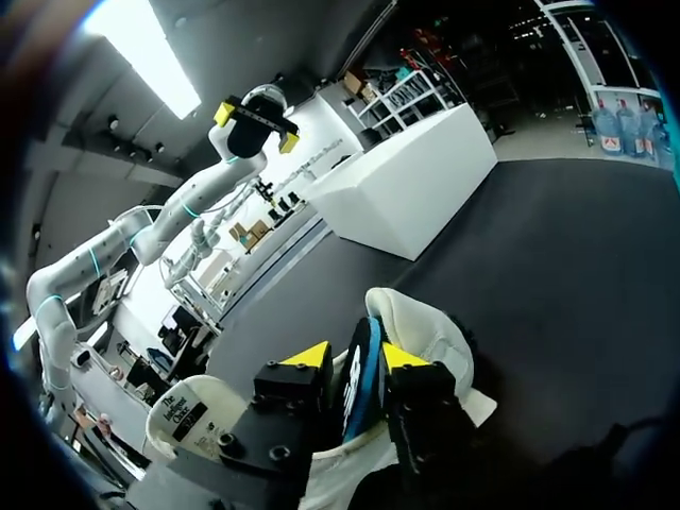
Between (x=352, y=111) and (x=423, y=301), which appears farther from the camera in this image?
(x=352, y=111)

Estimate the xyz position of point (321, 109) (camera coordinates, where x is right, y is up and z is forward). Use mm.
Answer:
(-772, 3376, 4107)

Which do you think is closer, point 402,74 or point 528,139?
point 528,139

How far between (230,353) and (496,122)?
3.815 meters

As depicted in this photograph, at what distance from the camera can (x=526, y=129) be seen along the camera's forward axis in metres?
2.018

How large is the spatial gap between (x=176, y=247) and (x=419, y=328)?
497.1 centimetres

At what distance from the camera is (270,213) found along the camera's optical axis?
148.70 inches

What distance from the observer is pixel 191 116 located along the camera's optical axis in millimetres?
2445

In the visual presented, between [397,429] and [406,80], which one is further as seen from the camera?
[406,80]

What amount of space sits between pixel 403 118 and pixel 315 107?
204.0 cm

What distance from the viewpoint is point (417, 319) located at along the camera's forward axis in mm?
104

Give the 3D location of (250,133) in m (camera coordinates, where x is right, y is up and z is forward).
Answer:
(-0.175, 0.212, 0.295)

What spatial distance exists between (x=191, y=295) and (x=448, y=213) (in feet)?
6.762

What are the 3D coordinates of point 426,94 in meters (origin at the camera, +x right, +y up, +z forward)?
(0.986, 2.344, 2.364)

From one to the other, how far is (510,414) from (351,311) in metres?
0.263

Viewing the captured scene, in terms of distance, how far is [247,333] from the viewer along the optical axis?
22.77 inches

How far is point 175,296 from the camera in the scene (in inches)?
57.23

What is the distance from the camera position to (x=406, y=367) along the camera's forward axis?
87mm

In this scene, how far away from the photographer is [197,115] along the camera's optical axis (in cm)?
254.2

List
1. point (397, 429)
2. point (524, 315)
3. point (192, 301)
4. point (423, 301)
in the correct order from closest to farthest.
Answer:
point (397, 429)
point (524, 315)
point (423, 301)
point (192, 301)

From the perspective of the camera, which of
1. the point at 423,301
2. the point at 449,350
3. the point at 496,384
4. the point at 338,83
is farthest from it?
the point at 338,83

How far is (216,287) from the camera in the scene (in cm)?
385.4

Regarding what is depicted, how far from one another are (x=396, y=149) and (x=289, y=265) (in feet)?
2.054
